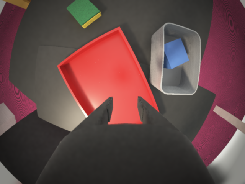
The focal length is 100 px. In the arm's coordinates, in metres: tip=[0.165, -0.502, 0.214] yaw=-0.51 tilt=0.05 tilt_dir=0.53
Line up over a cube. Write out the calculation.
Cube: pixel (174, 54)
Where the gripper would land: (123, 85)
Offset right in the image ≈ 0.112 m
Offset up in the image ≈ 0.081 m
Image right, in the arm's axes = (cos(yaw), sin(yaw)) = (cos(-0.51), sin(-0.51)) = (0.873, -0.488)
Image up, in the arm's axes = (-sin(yaw), cos(yaw)) = (0.488, 0.873)
Move = offset right · image right + offset up · image up = 0.112 · (0.873, -0.488) + 0.081 · (0.488, 0.873) = (0.137, 0.016) m
Goal = tip + move = (0.165, -0.502) + (0.137, 0.016) = (0.302, -0.486) m
Length of the move = √(0.137² + 0.016²) = 0.138 m
Lined up before moving (within 0.02 m)? 0.138 ≥ 0.02, so no
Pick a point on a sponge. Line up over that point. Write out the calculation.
Sponge: pixel (84, 12)
Where the gripper would land: (123, 85)
Offset right in the image ≈ -0.097 m
Offset up in the image ≈ 0.205 m
Image right, in the arm's axes = (cos(yaw), sin(yaw)) = (cos(-0.51), sin(-0.51)) = (0.873, -0.488)
Image up, in the arm's axes = (-sin(yaw), cos(yaw)) = (0.488, 0.873)
Move = offset right · image right + offset up · image up = -0.097 · (0.873, -0.488) + 0.205 · (0.488, 0.873) = (0.015, 0.226) m
Goal = tip + move = (0.165, -0.502) + (0.015, 0.226) = (0.180, -0.276) m
Length of the move = √(0.015² + 0.226²) = 0.226 m
Lined up before moving (within 0.02 m)? 0.226 ≥ 0.02, so no
